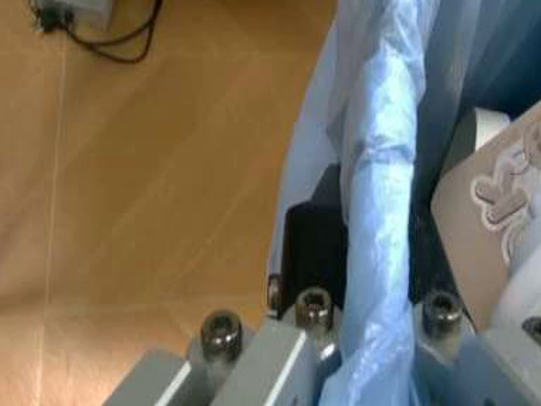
> what is distance of point (x=77, y=287) to the camera
Report lengths in mm.
831
> Find the depth of point (x=192, y=78). Report lengths in mm.
955
> How far does point (x=155, y=83) lie from the point of view of this shot (mm)?
945
> Point (x=78, y=80) is how far from the camera (mm)?
929
> Using depth, how far is point (x=102, y=24) from point (x=155, y=83) (mm)?
138
> Depth reading at point (x=88, y=44) (mm)?
947
> Point (x=68, y=6): less than 2000 millimeters from camera? Answer yes or no.
yes
> distance camera point (x=102, y=24)
Report lengths in mm.
953
